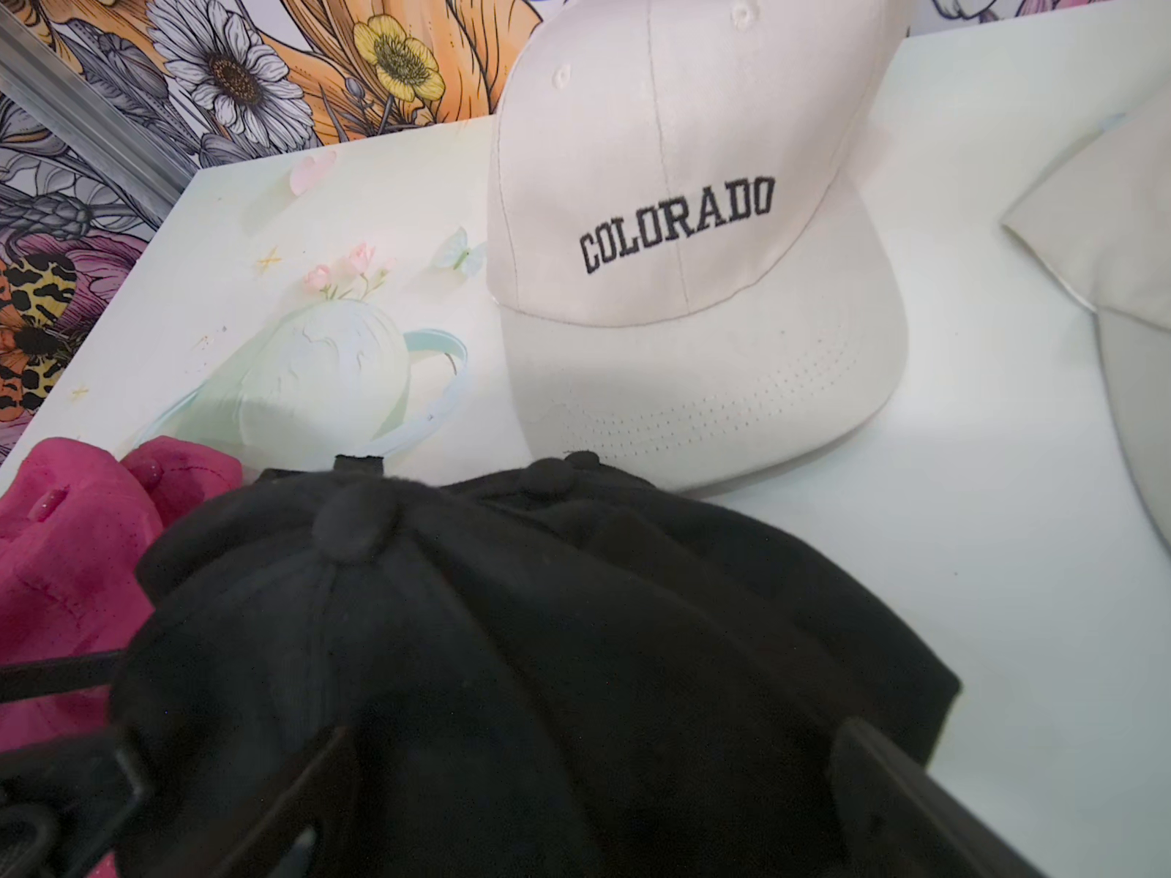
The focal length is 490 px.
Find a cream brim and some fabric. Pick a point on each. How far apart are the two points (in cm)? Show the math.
Cream brim: pixel (702, 397), depth ≈ 21.1 cm
Fabric: pixel (667, 208), depth ≈ 19.3 cm
Difference across the image ≈ 6.9 cm
Depth difference = 21.1 − 19.3 = 1.8 cm
Distance = √(difference across the image² + depth difference²) = √(6.9² + 1.8²) = 7.1 cm
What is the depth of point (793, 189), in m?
0.207
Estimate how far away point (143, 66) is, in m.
0.408
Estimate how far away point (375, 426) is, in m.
0.283
